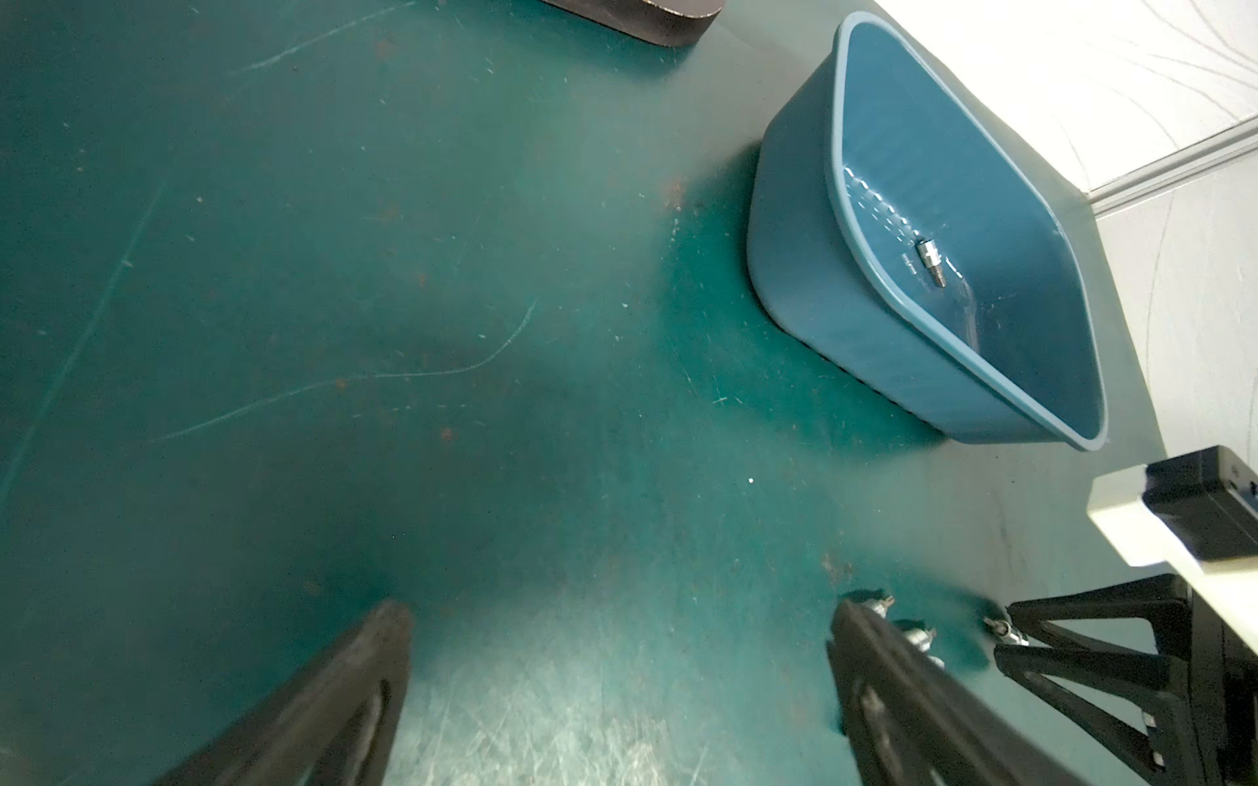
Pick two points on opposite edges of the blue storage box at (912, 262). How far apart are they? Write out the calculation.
Physical size ~ 22.0 cm
Opposite edges: (779, 112), (1078, 448)
Size in pixels = sqrt((1078 - 779)**2 + (448 - 112)**2) = 450 px
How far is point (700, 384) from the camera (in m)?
0.193
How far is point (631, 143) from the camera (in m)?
0.206
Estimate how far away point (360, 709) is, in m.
0.078
